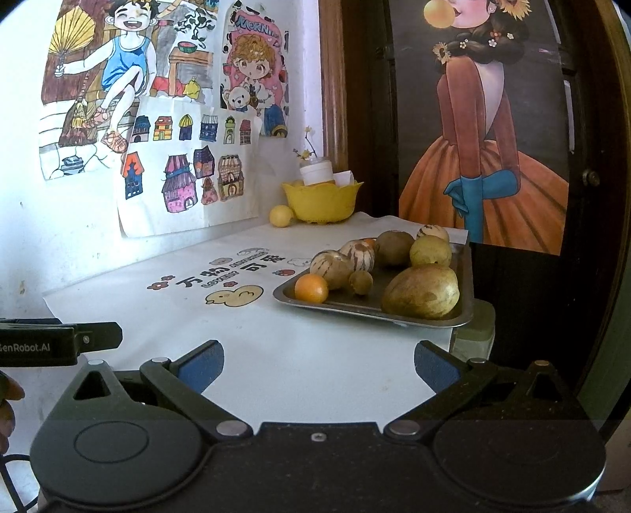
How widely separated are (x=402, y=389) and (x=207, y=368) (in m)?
0.136

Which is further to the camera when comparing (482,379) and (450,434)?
(482,379)

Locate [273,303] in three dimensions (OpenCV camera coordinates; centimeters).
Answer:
(-4.9, 3.4, 31.6)

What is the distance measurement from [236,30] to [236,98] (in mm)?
190

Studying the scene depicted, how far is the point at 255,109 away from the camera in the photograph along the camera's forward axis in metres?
0.642

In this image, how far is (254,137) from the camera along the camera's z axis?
66.0 centimetres

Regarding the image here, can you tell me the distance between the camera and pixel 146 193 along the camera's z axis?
0.450m

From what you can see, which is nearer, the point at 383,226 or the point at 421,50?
the point at 383,226

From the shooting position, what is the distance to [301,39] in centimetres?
72.2

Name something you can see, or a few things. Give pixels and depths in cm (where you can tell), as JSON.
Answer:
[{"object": "metal tray", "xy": [347, 306]}, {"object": "big green-brown mango", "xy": [422, 292], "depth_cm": 23.6}, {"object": "orange", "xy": [312, 288], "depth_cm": 29.7}, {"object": "small green fruit", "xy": [361, 282], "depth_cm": 31.9}]

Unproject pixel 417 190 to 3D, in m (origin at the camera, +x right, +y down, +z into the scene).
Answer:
(0.334, -0.276, 0.934)

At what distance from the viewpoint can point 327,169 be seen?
0.707 metres

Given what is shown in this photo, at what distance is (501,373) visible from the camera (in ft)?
0.239

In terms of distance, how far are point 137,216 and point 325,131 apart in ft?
1.930

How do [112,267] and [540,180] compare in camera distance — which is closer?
[112,267]

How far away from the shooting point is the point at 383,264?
1.379 feet

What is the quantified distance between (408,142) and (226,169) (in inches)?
24.29

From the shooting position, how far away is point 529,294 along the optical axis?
0.828 metres
